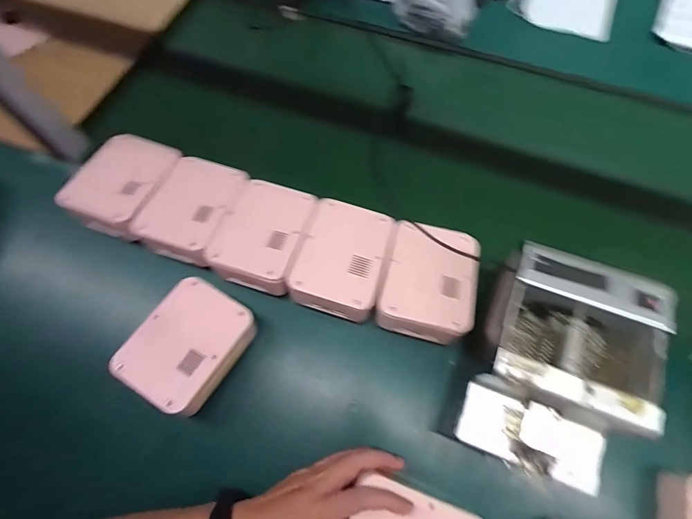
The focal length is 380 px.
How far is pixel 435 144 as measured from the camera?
2.689ft

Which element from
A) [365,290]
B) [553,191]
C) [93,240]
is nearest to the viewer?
[365,290]

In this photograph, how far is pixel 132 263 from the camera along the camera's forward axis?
70.1 cm

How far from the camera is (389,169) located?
798mm

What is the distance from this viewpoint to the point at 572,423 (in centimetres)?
34.3

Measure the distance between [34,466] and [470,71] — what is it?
1137 mm

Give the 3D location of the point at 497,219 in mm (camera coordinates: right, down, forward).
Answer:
(344, -90, 874)

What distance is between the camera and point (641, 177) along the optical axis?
28.73 inches

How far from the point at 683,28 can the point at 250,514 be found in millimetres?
952

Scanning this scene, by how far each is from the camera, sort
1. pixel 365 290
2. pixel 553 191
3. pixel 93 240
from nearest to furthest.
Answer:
1. pixel 365 290
2. pixel 93 240
3. pixel 553 191

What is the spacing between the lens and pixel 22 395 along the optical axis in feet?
2.22

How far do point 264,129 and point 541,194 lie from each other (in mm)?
600

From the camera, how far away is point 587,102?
0.74 metres

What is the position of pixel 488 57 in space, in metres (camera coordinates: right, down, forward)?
(0.274, -0.387, 0.736)

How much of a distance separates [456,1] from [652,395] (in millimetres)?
620

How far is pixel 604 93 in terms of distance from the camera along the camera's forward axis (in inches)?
28.31

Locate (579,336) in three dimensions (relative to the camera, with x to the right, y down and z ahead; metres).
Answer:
(0.196, 0.065, 0.323)

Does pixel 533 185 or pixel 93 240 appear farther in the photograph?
pixel 533 185

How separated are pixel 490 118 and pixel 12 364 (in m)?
0.98

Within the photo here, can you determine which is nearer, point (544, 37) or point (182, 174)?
point (182, 174)

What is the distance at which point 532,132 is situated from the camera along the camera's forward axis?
794mm

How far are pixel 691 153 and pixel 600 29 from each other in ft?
0.89
